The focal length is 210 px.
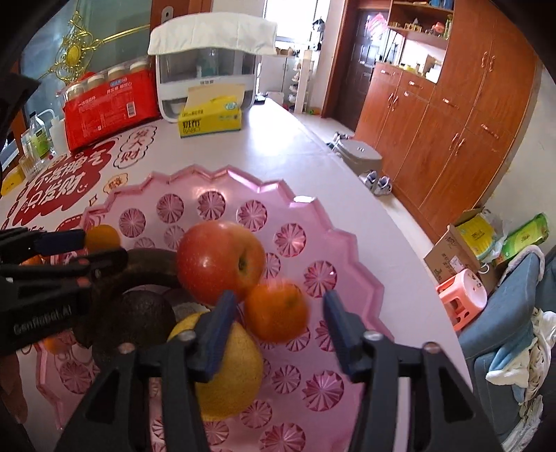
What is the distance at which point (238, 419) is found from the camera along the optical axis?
10.4 centimetres

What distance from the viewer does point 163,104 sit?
386 millimetres

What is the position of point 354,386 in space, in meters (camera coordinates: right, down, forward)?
(0.045, 0.087, 0.098)

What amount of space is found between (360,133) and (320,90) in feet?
4.547

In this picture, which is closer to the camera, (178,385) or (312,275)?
(178,385)

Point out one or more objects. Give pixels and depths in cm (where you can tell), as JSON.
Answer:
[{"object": "yellow pear", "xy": [225, 364]}, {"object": "scalloped pink tray", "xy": [190, 186], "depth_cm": 19.3}, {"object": "slightly blurred mandarin", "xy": [278, 312], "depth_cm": 12.7}, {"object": "dark curved banana", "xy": [149, 260], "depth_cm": 15.2}, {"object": "yellow-orange citrus", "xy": [103, 236]}, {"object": "dark avocado", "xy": [139, 323], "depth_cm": 10.9}]

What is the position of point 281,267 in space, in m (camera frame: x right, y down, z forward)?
(0.002, 0.024, 0.180)

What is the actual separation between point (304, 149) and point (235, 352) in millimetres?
378

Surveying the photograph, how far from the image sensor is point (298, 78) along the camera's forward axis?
2.389 m

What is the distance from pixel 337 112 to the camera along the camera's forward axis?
2.701m

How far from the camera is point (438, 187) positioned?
118.0 centimetres

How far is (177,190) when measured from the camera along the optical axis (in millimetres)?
190

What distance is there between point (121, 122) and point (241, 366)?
0.618m

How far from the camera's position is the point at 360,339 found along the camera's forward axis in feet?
0.224

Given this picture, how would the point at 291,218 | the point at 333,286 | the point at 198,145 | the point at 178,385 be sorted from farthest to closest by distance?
the point at 198,145, the point at 291,218, the point at 333,286, the point at 178,385

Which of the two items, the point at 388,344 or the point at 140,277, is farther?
the point at 140,277

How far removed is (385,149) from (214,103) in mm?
1690

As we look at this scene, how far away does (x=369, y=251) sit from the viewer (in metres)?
0.245
